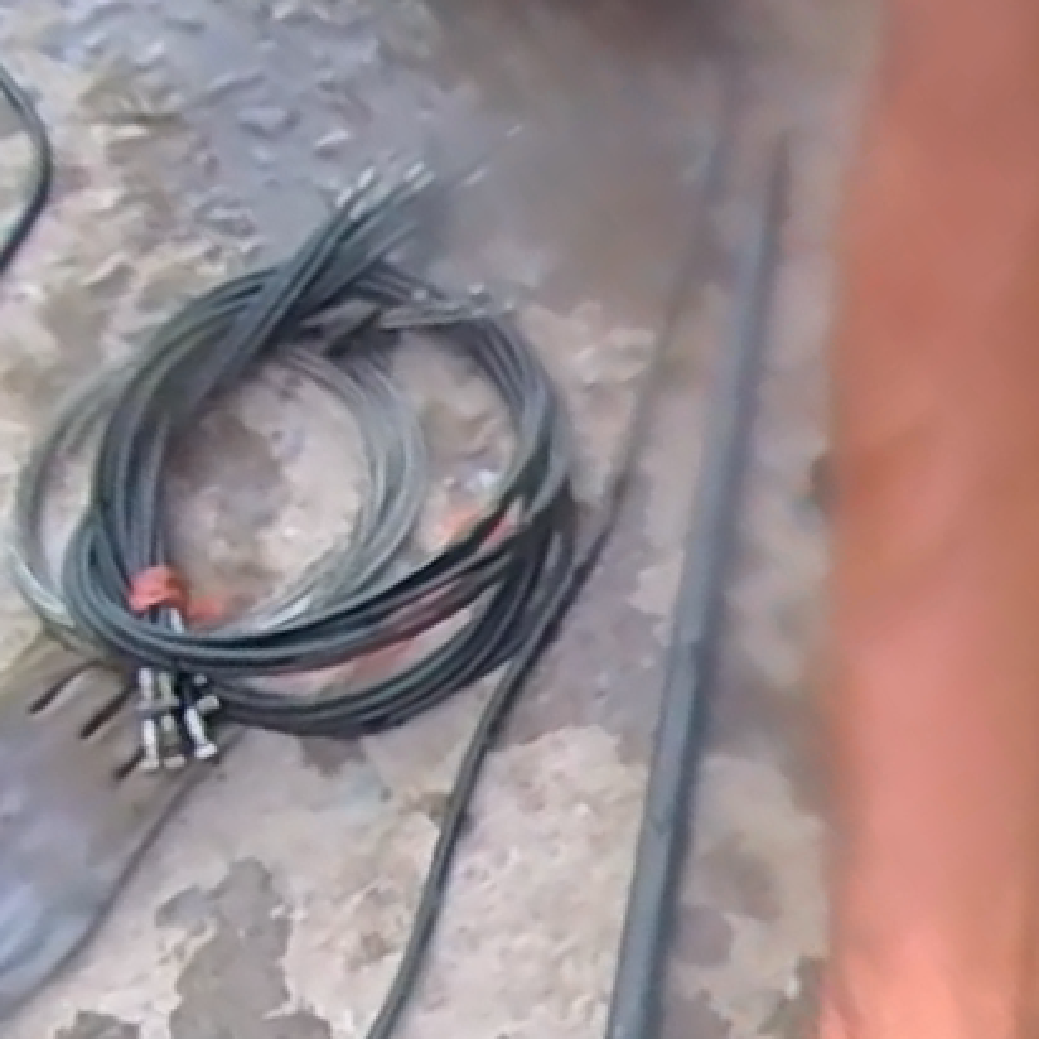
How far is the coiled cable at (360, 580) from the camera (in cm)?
58.1
